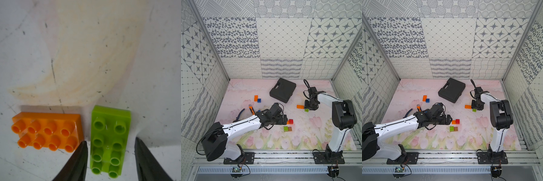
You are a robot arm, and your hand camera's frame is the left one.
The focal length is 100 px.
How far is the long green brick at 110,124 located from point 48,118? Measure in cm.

5.5 cm

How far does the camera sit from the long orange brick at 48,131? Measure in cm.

9.8 cm

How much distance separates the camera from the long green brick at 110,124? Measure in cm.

7.9 cm

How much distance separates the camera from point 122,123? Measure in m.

0.073 m

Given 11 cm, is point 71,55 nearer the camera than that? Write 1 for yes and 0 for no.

1

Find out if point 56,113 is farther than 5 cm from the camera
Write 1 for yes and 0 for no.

1

